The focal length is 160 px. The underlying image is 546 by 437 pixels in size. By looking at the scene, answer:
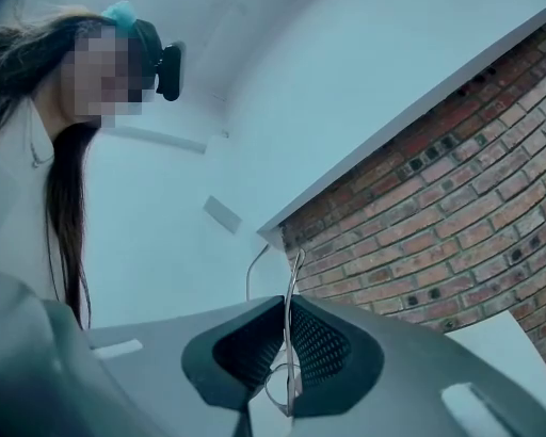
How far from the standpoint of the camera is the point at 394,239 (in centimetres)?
46.3

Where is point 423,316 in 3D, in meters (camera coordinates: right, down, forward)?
(0.485, 0.326, 0.344)

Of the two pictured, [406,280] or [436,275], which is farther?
[406,280]

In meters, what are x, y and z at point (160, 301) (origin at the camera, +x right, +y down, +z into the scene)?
(-0.485, 0.345, 0.579)

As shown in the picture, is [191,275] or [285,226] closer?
[191,275]

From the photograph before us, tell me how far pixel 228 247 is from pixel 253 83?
124.4cm

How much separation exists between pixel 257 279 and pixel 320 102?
2.784 feet

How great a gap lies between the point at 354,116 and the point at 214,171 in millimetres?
866

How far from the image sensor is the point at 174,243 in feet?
2.386

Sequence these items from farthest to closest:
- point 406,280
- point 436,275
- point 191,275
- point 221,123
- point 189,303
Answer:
point 221,123, point 191,275, point 189,303, point 406,280, point 436,275

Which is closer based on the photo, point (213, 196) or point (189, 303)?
point (189, 303)

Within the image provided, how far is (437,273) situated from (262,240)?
78.5 centimetres

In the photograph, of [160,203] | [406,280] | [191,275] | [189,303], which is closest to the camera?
[406,280]

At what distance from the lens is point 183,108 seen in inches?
45.71

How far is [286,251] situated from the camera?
2.936ft

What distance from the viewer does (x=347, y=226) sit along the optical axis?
613mm

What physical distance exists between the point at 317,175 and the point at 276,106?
0.536 meters

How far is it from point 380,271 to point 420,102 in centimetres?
57.5

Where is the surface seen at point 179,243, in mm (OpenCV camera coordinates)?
(-457, 120, 739)

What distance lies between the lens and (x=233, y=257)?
830mm

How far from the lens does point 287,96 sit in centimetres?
72.5

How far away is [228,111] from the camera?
1.387 metres

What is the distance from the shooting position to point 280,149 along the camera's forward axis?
0.731 metres
